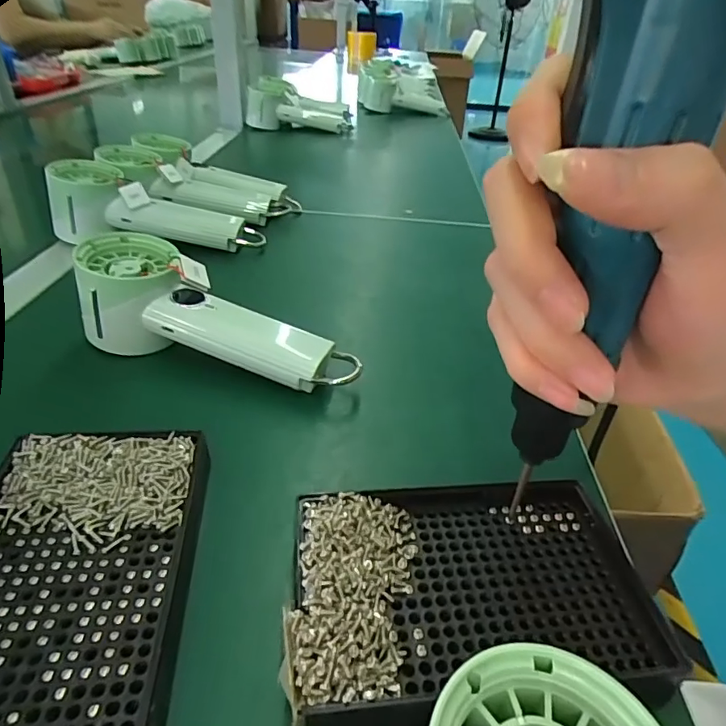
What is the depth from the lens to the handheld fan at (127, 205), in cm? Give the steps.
Opposite edges: (52, 227), (265, 237)
True size across the line of sight ≈ 20.6 cm
Size in pixels = √((265 - 52)² + (237 - 227)²) = 213 px
Focal length ≈ 510 px
Distance = focal length × true size / size in pixels = 510 × 20.6 / 213 = 49.3 cm
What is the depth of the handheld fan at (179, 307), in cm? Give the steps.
Opposite edges: (79, 308), (361, 365)
True size across the line of sight ≈ 19.0 cm
Size in pixels = √((361 - 79)² + (365 - 308)²) = 288 px
Distance = focal length × true size / size in pixels = 510 × 19.0 / 288 = 33.6 cm
